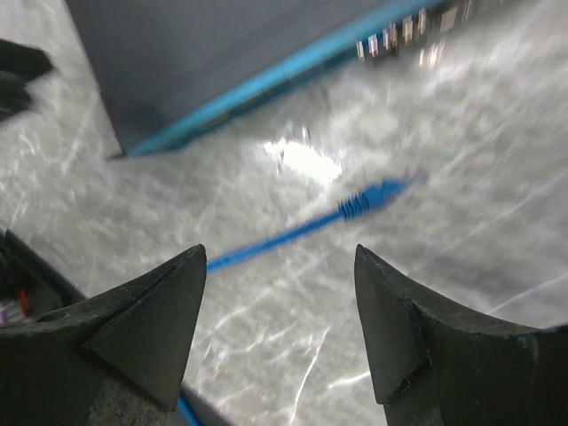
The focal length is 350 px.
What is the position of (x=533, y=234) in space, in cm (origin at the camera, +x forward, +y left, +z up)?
(16.4, -11.6, -1.1)

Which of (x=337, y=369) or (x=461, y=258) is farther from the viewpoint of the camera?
(x=337, y=369)

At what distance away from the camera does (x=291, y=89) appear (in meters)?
0.20

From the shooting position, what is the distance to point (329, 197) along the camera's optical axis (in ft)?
0.68

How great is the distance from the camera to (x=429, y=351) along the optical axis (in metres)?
0.07

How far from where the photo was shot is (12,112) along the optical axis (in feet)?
0.44

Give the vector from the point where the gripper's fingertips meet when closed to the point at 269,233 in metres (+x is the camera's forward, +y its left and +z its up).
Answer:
(0.084, 0.009, 0.003)

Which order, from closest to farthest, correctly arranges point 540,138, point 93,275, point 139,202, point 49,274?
point 540,138 → point 139,202 → point 93,275 → point 49,274

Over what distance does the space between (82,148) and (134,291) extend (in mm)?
257

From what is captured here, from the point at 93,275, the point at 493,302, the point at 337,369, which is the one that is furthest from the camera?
the point at 93,275

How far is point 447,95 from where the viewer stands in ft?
0.54

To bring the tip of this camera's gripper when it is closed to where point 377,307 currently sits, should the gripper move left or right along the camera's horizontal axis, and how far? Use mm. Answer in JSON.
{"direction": "right", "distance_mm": 32}

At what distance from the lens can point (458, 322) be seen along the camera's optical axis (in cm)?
7.1

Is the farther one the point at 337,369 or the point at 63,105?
the point at 63,105

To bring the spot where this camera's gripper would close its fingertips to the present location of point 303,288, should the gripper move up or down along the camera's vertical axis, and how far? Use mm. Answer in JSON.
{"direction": "down", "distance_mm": 33}

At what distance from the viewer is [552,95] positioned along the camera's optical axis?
0.15 m

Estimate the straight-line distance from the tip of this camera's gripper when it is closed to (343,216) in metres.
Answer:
0.07

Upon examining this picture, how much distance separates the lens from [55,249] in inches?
14.18

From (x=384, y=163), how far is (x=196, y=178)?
0.435 feet

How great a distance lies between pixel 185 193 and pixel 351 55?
0.15 meters

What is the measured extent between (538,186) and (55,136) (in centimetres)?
36.3

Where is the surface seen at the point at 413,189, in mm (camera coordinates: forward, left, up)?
(184, -65, 11)

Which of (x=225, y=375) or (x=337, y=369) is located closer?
(x=337, y=369)

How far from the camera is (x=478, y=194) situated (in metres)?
0.17

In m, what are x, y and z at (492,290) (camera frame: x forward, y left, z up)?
(0.179, -0.104, -0.041)

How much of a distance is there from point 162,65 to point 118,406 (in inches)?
6.39

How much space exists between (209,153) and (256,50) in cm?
9.6
